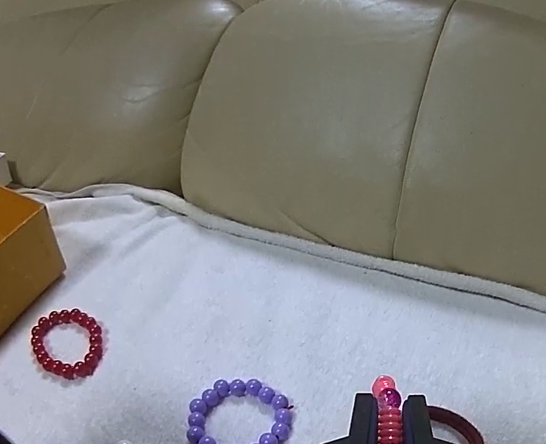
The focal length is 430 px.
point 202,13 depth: 49.8 cm.
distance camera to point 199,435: 19.8 cm.
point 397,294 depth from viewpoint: 30.9 cm.
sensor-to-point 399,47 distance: 34.9 cm.
